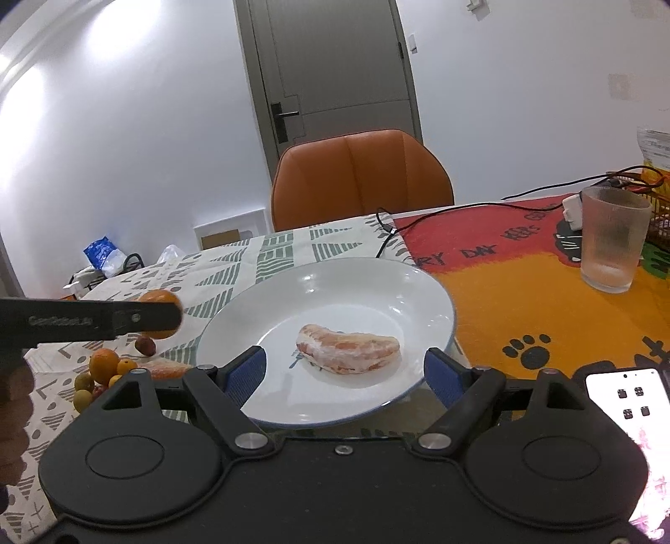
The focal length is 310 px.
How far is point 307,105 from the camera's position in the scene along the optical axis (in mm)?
1514

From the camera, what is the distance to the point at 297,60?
1394 millimetres

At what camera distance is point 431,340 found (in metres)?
0.210

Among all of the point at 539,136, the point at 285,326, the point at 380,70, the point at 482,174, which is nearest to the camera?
the point at 285,326

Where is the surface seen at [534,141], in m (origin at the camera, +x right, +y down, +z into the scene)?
(0.550, -0.390, 0.723)

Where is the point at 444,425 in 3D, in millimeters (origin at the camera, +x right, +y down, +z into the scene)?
(22, 33, 62)

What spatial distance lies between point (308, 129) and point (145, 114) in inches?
40.06

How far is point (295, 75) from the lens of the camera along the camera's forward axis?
1.432 m

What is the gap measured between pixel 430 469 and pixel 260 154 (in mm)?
1778

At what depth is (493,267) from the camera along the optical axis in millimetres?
343

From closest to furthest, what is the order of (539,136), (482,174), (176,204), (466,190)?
(539,136) < (482,174) < (466,190) < (176,204)

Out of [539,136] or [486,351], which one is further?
[539,136]

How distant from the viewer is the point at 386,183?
822 mm

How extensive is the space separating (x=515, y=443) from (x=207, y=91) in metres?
1.902

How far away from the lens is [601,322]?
0.216 meters

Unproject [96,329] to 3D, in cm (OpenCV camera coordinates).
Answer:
(-11.4, 2.5, 11.0)

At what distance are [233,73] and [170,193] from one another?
79.6 centimetres

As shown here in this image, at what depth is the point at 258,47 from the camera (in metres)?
1.334

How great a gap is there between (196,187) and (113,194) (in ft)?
2.076

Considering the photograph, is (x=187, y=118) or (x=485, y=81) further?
(x=187, y=118)

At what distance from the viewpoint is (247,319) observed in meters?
0.284

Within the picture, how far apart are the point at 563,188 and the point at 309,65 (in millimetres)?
1413

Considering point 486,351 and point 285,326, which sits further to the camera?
point 285,326
